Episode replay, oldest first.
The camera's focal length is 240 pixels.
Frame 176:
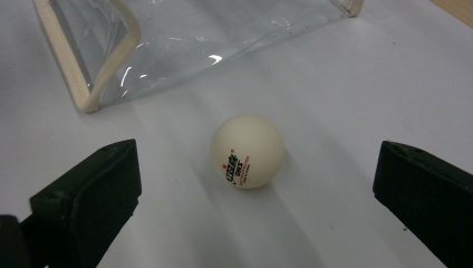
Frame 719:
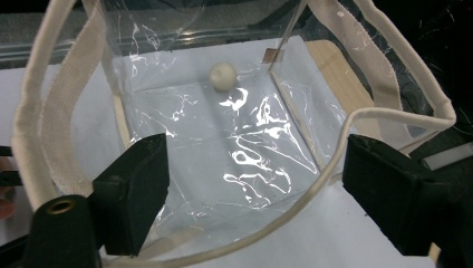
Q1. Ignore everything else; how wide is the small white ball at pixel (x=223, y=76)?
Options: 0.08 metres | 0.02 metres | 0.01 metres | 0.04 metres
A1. 0.04 metres

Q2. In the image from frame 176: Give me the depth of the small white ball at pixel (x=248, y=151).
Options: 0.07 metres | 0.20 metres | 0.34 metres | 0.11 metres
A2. 0.11 metres

